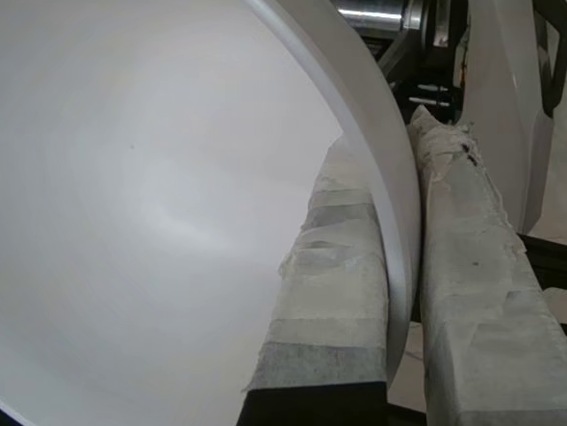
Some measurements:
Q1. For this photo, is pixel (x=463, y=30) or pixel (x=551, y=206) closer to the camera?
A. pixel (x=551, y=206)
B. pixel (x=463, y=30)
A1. B

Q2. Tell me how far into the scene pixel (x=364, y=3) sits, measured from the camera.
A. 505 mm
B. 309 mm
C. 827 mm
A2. C

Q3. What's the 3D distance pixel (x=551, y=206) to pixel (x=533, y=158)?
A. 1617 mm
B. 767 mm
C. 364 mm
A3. C

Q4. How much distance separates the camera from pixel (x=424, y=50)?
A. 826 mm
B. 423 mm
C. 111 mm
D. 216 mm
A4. A

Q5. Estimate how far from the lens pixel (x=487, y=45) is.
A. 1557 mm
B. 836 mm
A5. B

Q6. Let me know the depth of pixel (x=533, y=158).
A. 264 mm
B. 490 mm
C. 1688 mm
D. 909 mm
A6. D

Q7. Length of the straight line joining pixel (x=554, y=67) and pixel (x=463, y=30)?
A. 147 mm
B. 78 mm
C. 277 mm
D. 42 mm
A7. A

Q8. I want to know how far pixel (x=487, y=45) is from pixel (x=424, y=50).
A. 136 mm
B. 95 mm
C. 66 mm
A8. B

